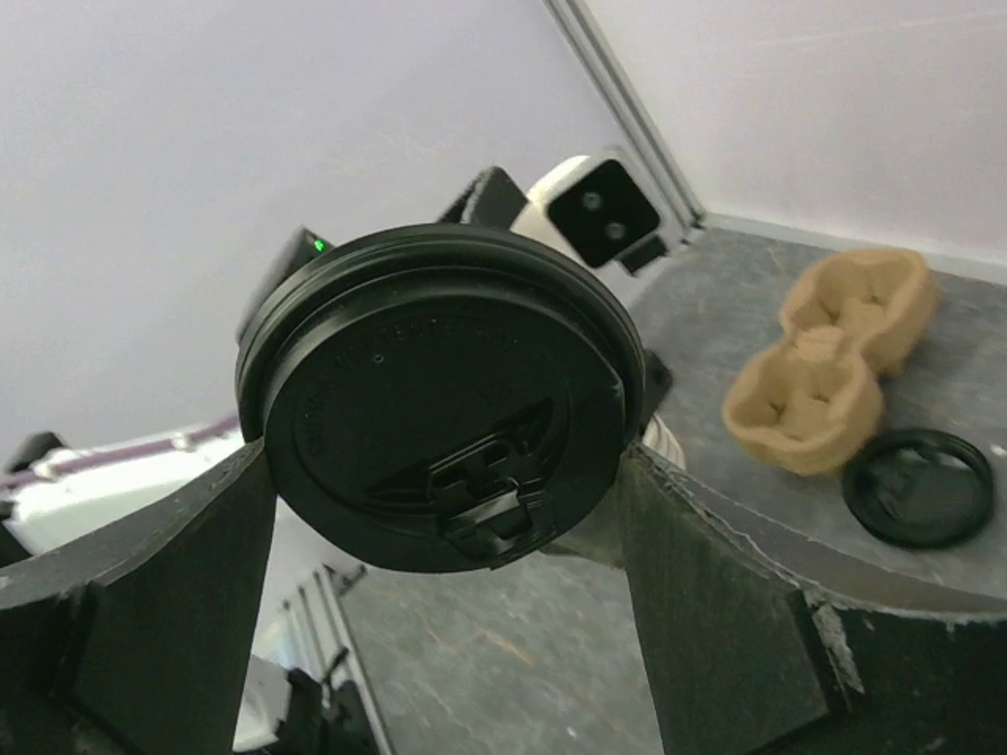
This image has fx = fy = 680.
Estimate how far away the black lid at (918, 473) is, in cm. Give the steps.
True size ≈ 8.9 cm
Edges: (918, 430), (918, 548)
Size in pixels = 548 - 430 = 118 px
Distance from the camera = focal length × true size / size in pixels = 680 × 8.9 / 118 = 51.3 cm
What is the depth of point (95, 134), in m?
0.685
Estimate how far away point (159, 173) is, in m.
0.719
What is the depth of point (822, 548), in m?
0.088
